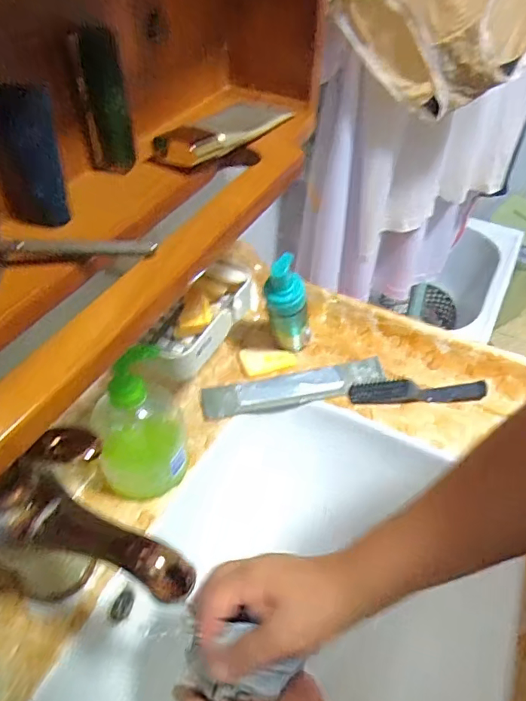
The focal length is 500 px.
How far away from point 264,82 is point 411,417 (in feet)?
1.26

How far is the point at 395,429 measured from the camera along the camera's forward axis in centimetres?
54.7

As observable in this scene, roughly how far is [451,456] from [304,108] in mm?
376

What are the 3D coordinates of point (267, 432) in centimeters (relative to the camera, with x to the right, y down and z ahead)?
(0.5, 9.5, 57.7)

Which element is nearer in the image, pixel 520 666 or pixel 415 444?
pixel 520 666

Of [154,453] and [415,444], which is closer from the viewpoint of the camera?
[154,453]

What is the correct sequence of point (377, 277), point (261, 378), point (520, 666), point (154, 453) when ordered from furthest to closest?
point (377, 277) → point (261, 378) → point (154, 453) → point (520, 666)

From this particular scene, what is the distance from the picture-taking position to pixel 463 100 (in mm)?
593

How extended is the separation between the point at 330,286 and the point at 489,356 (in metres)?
0.37

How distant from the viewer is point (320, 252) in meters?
0.85

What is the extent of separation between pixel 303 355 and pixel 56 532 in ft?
1.21

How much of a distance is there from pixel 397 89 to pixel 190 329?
1.212 ft

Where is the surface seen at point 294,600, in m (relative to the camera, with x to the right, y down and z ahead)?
(0.021, 0.165, 0.329)

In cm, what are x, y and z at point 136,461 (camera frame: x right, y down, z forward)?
(-12.0, 10.5, 47.1)

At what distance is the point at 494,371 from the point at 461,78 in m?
0.34

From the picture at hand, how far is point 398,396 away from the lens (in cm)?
57.0

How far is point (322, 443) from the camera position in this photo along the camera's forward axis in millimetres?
575

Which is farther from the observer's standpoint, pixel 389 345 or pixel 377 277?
pixel 377 277

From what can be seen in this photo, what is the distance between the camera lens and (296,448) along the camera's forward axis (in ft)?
1.90

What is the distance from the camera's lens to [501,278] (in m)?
1.50

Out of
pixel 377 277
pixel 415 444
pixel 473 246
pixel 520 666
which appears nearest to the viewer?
pixel 520 666

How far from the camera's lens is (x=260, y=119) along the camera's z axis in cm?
41.2

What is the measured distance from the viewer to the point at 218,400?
56.6 cm
